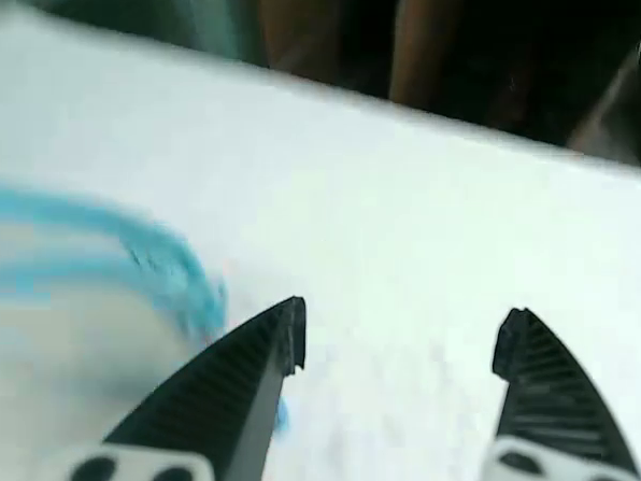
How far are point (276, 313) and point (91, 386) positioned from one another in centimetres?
23.5

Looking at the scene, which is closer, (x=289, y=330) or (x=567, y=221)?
(x=289, y=330)

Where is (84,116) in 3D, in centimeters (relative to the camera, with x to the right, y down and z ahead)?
(-22.5, -11.8, 47.3)

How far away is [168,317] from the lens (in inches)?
13.29

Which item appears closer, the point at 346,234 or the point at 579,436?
the point at 579,436

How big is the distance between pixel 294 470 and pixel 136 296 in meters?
0.163

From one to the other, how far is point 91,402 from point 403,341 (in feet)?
0.657

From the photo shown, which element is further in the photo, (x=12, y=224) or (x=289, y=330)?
(x=12, y=224)

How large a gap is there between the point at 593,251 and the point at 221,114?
1.147 ft

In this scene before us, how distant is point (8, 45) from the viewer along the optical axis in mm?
556

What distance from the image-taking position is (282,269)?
0.362 m

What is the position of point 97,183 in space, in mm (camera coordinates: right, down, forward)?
(-188, -48, 418)

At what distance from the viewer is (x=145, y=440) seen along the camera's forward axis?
0.276ft

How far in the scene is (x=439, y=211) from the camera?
0.395 m

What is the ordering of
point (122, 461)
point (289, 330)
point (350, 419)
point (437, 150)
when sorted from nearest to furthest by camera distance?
point (122, 461) < point (289, 330) < point (350, 419) < point (437, 150)

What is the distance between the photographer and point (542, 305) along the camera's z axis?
0.343 meters

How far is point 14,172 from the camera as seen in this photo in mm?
426

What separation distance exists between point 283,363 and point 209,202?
11.78 inches

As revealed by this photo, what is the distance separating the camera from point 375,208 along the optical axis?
1.307 ft

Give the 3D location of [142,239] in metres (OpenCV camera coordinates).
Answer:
(-0.136, -0.001, 0.377)

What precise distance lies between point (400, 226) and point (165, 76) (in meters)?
0.305

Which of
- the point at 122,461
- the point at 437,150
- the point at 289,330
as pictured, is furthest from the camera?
the point at 437,150

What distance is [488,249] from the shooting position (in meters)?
0.371
